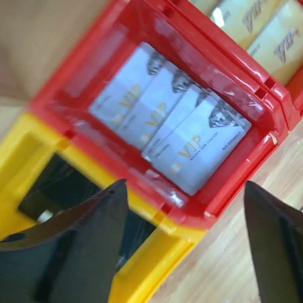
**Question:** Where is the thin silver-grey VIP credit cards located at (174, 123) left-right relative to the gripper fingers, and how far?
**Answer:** 1.2 centimetres left.

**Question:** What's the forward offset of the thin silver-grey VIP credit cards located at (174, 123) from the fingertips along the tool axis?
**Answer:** 10.9 centimetres.

